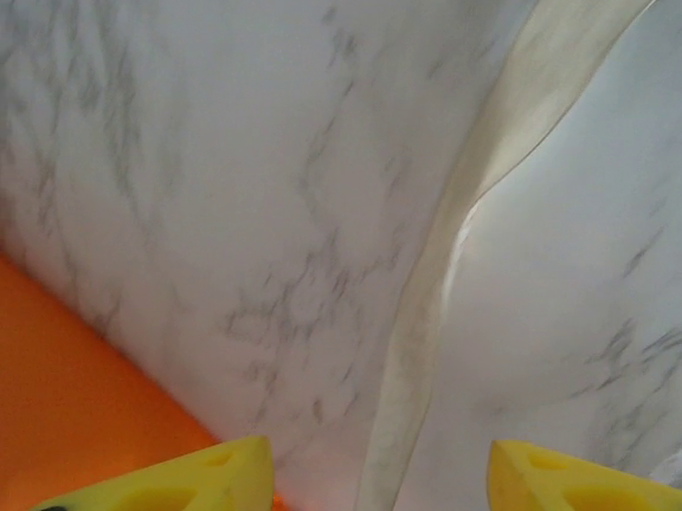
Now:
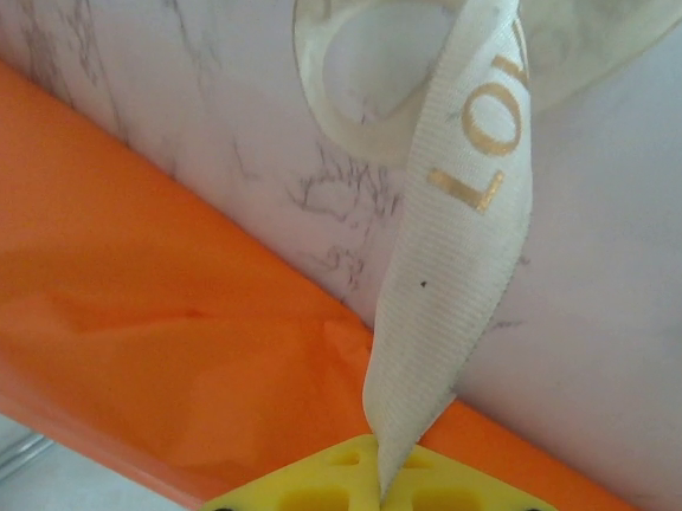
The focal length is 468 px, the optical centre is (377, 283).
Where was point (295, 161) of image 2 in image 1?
[222, 302]
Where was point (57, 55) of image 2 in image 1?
[15, 212]
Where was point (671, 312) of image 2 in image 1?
[474, 400]
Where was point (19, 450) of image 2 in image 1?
out of view
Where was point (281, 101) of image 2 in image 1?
[211, 261]
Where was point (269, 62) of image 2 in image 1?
[202, 236]
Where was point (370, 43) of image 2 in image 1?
[272, 232]
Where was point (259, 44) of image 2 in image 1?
[195, 224]
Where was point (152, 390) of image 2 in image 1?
hidden
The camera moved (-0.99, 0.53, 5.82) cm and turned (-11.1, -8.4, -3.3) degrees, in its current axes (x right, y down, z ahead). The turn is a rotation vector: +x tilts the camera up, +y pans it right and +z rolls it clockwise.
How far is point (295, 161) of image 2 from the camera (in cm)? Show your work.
In image 1: (222, 302)
Lens distortion: small
With the camera's turn undone = (222, 302) rotated by (11.1, 8.4, 3.3) degrees = (296, 205)
Parallax in y = 205 - 161 = 44 px
Pixels from centre = 205 - 283 = -78 px
Depth = (focal length * move down - pixels from centre * move ahead) / parallax = (468 * 0.53 - (-78) * 5.82) / 44 = (248.04 - (-453.96)) / 44 = 702 / 44 = 16.0 cm
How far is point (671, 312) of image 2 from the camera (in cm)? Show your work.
In image 1: (474, 400)
Lens distortion: small
With the camera's turn undone = (474, 400) rotated by (11.1, 8.4, 3.3) degrees = (540, 317)
Parallax in x = 540 - 671 = -131 px
Pixels from centre = 540 - 377 = 163 px
Depth = (focal length * move right - pixels from centre * move ahead) / parallax = (468 * (-0.99) - 163 * 5.82) / (-131) = (-463.32 - 948.66) / (-131) = -1411.98 / (-131) = 10.8 cm
